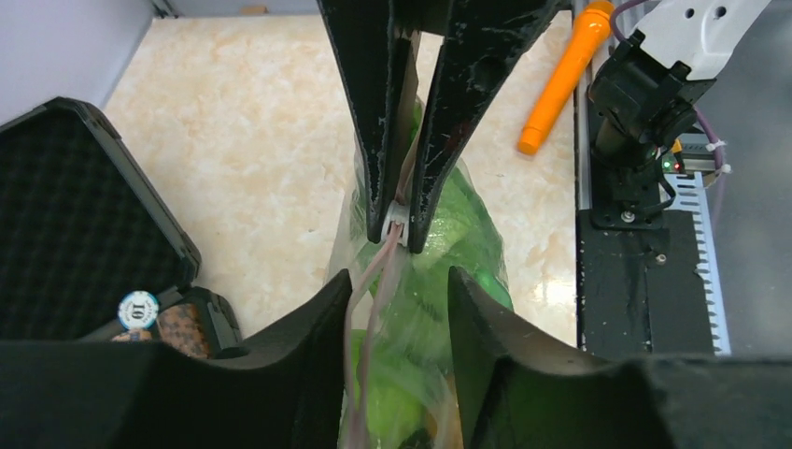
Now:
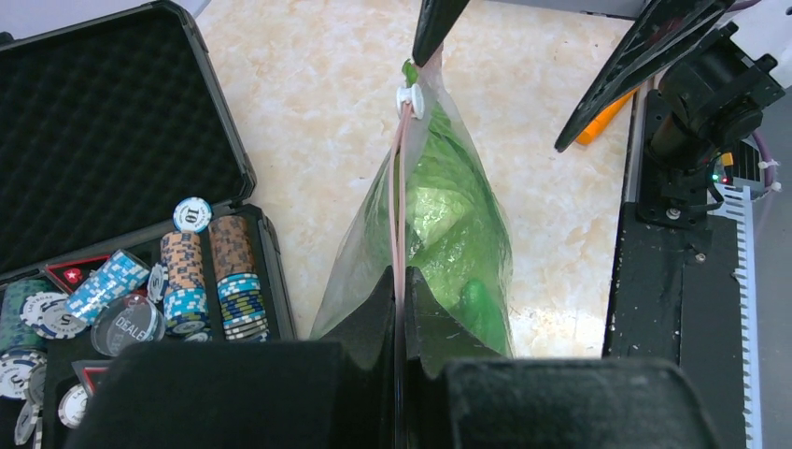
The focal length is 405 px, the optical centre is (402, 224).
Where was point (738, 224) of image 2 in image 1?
[694, 214]
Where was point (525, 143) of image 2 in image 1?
[471, 163]
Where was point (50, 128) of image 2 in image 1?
out of view
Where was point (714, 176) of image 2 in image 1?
[666, 164]
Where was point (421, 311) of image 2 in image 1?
on the gripper
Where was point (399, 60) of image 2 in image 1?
[332, 94]
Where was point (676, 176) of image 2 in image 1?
[626, 175]
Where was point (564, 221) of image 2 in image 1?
[521, 241]
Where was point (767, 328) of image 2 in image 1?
[737, 321]
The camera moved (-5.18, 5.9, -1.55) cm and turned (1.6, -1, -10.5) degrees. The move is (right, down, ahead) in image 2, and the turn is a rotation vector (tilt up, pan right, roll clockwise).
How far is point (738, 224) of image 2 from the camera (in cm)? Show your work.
In image 1: (694, 214)
Lens distortion: small
Without the rotation = (694, 214) rotated by (-1.6, 1, 10.5) degrees = (701, 280)
Shift in y = 280 - 224 = 56 px
Pixels from centre = 280 - 224 = 56 px
Depth = (focal length * move down - pixels from centre * move ahead) / shift = (405 * 5.9 - 56 * (-1.55)) / 56 = (2389.5 - (-86.8)) / 56 = 2476.3 / 56 = 44.2 cm
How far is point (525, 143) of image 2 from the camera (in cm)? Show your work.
In image 1: (471, 163)
Lens distortion: small
Without the rotation = (471, 163) rotated by (-1.6, 1, 10.5) degrees = (487, 188)
Shift in y = 188 - 143 = 45 px
Pixels from centre = 188 - 224 = -36 px
Depth = (focal length * move down - pixels from centre * move ahead) / shift = (405 * 5.9 - (-36) * (-1.55)) / 45 = (2389.5 - 55.8) / 45 = 2333.7 / 45 = 51.9 cm
